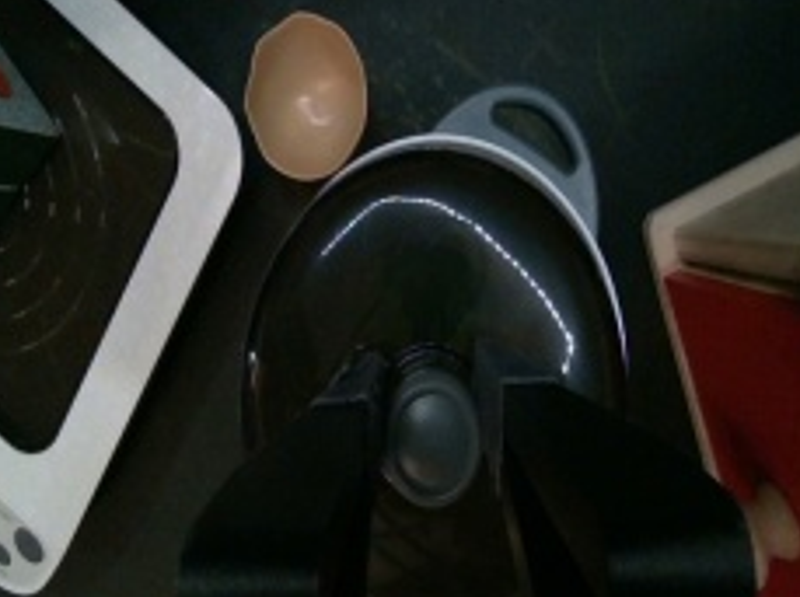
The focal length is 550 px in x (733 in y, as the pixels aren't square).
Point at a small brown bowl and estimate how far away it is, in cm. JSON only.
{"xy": [305, 85], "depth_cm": 20.6}
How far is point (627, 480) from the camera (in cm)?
8.1
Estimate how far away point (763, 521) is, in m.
0.173
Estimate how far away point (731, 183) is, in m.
0.215
